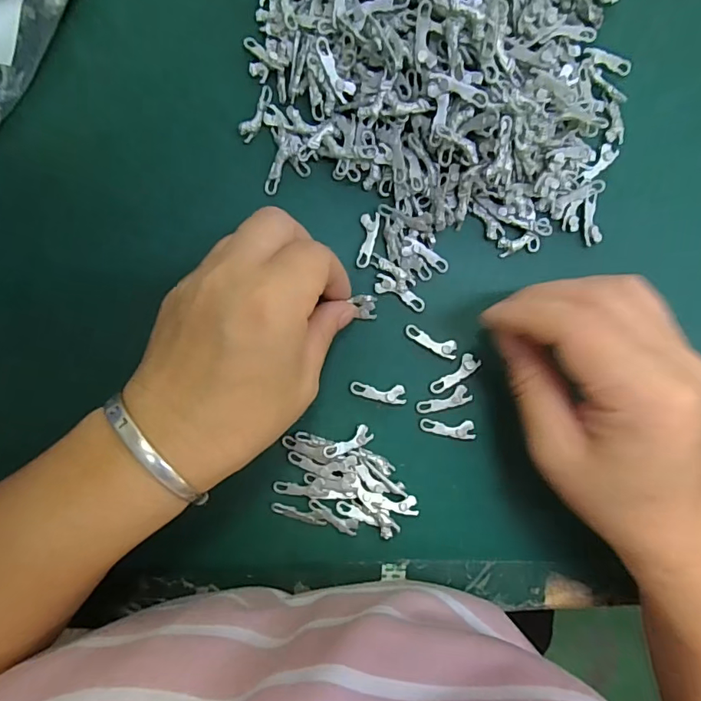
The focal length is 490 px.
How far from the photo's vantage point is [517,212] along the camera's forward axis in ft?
0.81

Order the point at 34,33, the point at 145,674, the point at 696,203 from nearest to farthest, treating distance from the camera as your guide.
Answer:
the point at 145,674, the point at 34,33, the point at 696,203

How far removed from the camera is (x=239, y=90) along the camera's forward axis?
245mm

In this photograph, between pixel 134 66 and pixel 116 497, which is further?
pixel 134 66

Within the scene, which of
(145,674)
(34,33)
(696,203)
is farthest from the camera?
(696,203)

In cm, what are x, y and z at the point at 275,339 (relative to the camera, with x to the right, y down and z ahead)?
(-2.8, -0.4, 18.2)

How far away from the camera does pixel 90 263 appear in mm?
248

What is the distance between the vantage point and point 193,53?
24.2 centimetres

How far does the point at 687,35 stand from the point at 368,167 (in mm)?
180

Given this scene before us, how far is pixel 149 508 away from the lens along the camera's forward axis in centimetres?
18.0

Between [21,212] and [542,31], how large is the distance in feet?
0.86

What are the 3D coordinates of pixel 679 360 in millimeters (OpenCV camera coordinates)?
(117, 4, 176)

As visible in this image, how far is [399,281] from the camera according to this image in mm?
249

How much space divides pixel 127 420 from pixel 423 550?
6.45 inches

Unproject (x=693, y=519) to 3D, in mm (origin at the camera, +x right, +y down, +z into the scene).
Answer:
(129, 64, 185)

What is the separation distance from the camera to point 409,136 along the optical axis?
0.24 metres

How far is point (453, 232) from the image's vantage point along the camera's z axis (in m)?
0.25

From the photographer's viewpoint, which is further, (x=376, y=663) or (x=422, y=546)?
(x=422, y=546)

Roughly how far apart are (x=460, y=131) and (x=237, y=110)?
0.360ft

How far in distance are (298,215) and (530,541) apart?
0.682ft

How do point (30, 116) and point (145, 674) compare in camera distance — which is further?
point (30, 116)

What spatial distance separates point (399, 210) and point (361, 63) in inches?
2.75

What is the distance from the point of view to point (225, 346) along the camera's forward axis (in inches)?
7.03
